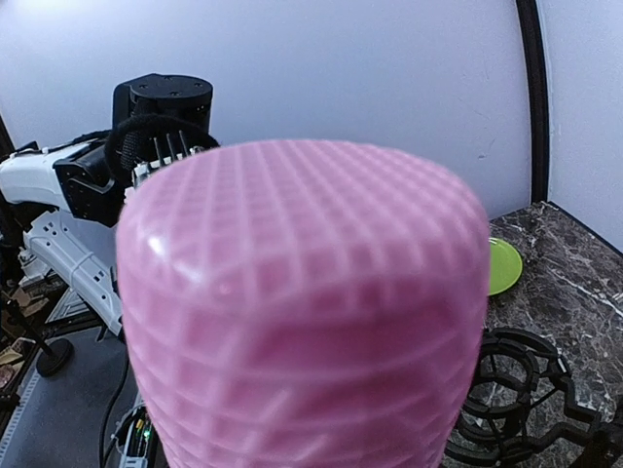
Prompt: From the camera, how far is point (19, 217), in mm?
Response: 334 millimeters

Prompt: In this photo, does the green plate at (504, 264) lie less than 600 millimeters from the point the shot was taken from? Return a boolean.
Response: True

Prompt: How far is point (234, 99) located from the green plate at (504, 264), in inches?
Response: 19.7 inches

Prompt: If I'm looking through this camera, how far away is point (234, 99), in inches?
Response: 19.4 inches

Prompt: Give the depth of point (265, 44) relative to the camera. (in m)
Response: 0.455 meters

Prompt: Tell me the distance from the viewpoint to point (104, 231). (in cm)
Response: 55.0 centimeters

